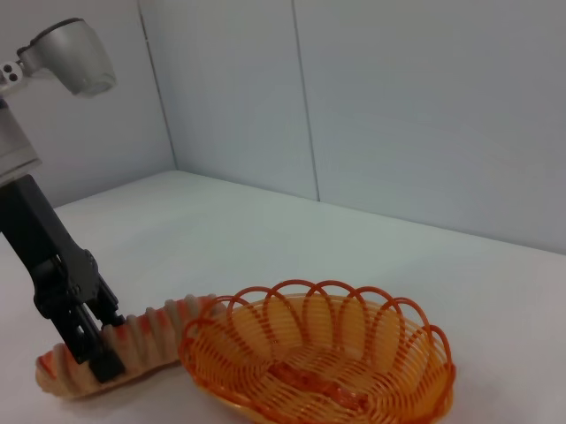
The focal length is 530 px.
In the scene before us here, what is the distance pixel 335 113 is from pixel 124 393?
0.400 m

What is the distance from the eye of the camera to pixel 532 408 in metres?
0.334

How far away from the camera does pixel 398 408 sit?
0.330 meters

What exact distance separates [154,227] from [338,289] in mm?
351

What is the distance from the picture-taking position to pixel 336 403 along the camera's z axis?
1.135 ft

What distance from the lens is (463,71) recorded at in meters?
0.503

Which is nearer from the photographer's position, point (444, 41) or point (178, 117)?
point (444, 41)

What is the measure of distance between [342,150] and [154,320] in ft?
1.132

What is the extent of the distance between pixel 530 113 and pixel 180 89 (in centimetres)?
62.6

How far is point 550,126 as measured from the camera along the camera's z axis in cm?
46.3

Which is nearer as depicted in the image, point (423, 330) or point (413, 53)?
point (423, 330)

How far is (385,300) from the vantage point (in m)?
0.476

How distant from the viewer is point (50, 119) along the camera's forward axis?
0.918m

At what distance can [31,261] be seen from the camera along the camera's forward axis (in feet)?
1.206

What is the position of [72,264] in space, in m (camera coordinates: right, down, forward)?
(-0.152, 0.036, 0.379)

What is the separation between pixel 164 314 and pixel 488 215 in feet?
1.091

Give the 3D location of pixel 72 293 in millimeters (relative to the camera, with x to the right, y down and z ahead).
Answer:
(-147, 55, 367)

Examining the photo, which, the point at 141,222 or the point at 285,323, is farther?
the point at 141,222

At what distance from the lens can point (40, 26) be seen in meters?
0.878

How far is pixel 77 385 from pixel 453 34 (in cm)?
43.3

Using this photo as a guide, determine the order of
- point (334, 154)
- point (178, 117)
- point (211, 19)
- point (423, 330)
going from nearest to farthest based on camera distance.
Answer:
point (423, 330) < point (334, 154) < point (211, 19) < point (178, 117)

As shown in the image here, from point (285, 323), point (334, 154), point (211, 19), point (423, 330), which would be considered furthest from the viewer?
point (211, 19)

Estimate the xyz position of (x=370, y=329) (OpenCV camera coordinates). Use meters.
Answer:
(0.057, 0.082, 0.375)
